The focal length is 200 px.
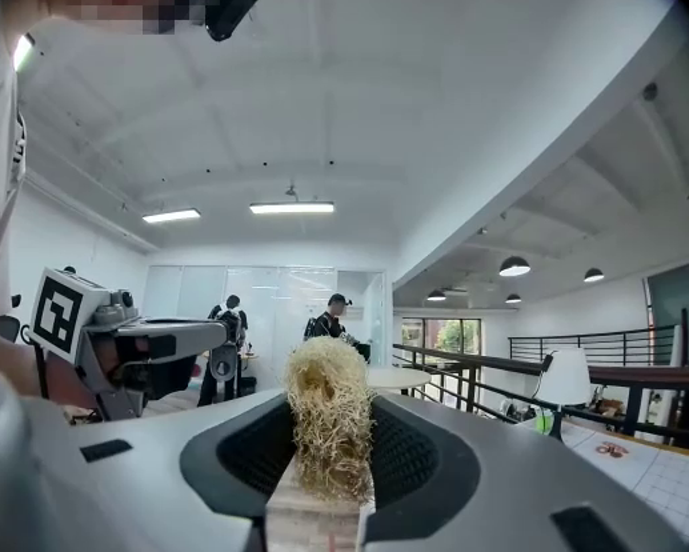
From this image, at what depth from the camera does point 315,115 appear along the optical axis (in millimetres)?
2209

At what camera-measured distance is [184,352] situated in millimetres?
142

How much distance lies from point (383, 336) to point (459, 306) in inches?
149.10

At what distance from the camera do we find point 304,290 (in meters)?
3.65

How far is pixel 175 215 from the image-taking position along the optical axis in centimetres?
256.2

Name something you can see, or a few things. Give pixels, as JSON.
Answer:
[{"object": "tuft", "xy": [329, 408]}]

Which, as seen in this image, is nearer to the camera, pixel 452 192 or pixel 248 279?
pixel 452 192

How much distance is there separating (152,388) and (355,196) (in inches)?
148.85

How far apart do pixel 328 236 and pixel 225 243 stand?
7.035 ft

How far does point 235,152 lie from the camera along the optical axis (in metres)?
2.64

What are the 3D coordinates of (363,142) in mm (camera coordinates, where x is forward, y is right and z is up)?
(2612, 281, 1902)

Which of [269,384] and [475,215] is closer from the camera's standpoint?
[475,215]

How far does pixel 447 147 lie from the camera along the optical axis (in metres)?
1.84

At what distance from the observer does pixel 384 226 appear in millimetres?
4013

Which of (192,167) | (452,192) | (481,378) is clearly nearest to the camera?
(452,192)

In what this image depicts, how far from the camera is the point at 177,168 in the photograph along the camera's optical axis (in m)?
2.70

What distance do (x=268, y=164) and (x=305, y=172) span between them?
62.4cm

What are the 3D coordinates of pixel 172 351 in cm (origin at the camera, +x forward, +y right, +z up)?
(13.5, -15.1, -6.4)
